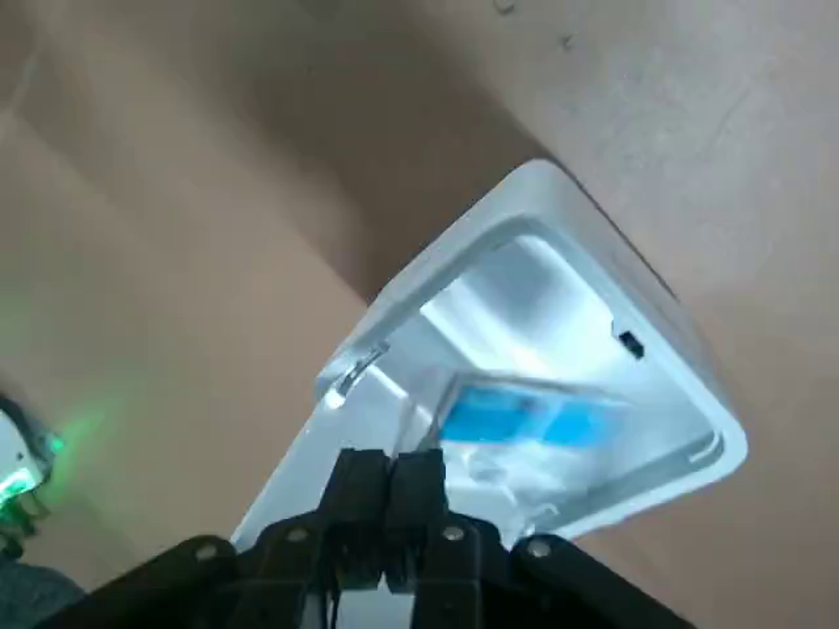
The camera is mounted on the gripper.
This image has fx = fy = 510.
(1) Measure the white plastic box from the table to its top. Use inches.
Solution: The white plastic box rises 7.2 inches from the table.
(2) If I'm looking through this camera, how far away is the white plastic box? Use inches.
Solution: The white plastic box is at a depth of 12.1 inches.
